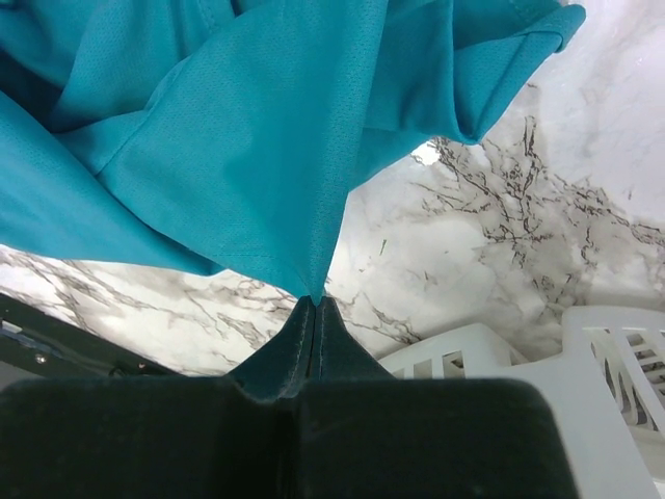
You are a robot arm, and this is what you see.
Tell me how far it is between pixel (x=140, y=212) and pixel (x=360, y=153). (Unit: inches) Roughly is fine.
roughly 4 in
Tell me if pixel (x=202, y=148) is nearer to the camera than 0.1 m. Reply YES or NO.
NO
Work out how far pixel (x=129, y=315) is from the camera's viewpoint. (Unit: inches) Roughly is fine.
roughly 13 in
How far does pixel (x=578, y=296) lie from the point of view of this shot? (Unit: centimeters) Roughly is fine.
roughly 26 cm
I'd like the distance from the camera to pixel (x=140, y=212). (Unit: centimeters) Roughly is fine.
roughly 20 cm
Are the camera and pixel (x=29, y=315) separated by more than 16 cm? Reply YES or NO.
YES
